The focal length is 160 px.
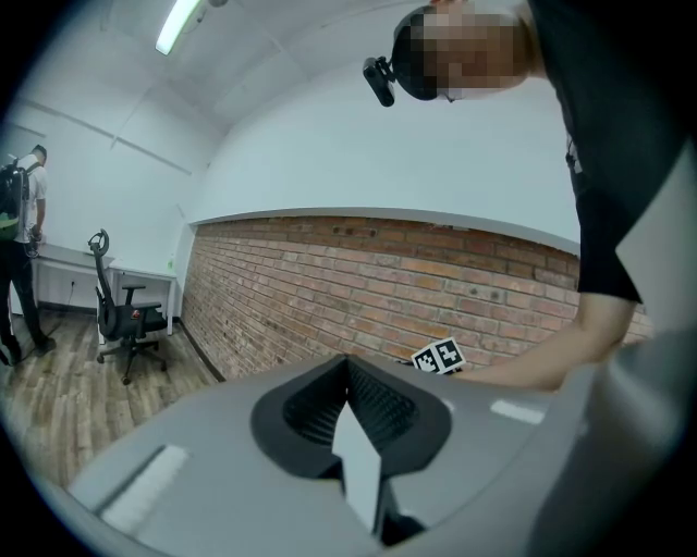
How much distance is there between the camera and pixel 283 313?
2.792 ft

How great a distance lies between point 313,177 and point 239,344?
3.811 ft

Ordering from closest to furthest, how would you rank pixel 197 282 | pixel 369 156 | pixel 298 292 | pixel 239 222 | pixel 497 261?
pixel 497 261 < pixel 369 156 < pixel 298 292 < pixel 239 222 < pixel 197 282

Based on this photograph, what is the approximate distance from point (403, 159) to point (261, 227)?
0.963 m

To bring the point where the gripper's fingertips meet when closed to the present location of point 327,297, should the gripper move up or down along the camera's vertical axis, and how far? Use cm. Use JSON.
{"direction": "down", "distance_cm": 3.7}

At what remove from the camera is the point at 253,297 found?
3.214 feet

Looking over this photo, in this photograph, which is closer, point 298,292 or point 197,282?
point 298,292

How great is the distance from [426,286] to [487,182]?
438mm

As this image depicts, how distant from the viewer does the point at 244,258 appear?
3.567 feet

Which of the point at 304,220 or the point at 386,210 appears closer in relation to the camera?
the point at 386,210

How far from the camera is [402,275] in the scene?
63.2 cm

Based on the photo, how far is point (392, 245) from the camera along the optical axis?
0.664 metres

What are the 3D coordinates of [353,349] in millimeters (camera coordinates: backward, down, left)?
(-668, 306, -27)

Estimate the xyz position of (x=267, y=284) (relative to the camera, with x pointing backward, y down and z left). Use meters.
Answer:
(-0.938, 0.038, 0.481)

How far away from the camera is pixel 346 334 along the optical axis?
69.1 cm

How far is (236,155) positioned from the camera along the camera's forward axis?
1.269 metres

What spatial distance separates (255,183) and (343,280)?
92.9cm

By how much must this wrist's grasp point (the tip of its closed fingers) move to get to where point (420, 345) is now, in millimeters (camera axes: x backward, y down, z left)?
(-454, 200, -270)

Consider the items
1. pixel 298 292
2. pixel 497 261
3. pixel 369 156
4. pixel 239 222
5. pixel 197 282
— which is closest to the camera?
pixel 497 261

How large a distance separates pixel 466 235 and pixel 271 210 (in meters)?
0.948

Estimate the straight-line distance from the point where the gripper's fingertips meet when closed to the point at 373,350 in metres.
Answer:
0.586

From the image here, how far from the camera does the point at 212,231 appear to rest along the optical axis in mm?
1454

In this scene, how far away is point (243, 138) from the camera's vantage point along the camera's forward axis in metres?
1.318

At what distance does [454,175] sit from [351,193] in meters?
0.393

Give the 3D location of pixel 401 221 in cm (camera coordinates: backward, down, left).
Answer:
(-66.0, -24.3, -23.1)

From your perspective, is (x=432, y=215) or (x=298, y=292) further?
(x=298, y=292)

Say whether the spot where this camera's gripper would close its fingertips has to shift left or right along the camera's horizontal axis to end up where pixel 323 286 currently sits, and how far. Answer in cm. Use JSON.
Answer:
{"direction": "left", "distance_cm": 11.7}
